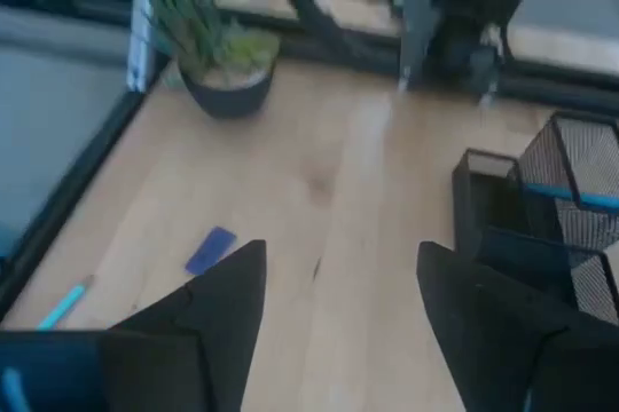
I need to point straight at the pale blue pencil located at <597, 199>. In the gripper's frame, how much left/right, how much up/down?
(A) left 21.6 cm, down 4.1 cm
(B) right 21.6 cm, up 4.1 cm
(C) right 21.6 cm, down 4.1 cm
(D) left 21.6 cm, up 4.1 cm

(C)

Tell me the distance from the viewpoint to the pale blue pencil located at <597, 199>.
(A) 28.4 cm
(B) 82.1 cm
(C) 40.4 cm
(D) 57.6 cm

(A)

